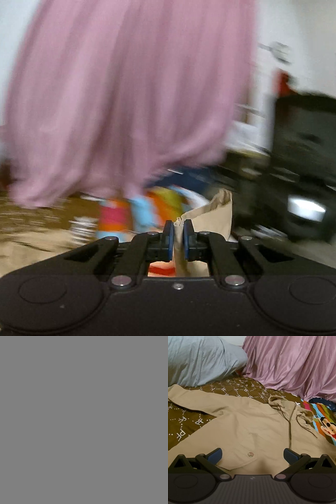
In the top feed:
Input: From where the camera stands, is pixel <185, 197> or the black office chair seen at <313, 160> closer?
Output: the black office chair seen at <313, 160>
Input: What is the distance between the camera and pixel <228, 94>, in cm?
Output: Roughly 133.5 cm.
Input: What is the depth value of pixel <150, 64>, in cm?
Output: 113.9 cm.
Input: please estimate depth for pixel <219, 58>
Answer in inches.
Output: Its depth is about 50.1 in.
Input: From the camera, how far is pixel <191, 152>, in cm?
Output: Roughly 133.6 cm.
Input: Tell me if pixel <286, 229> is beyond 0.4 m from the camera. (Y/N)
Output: Y
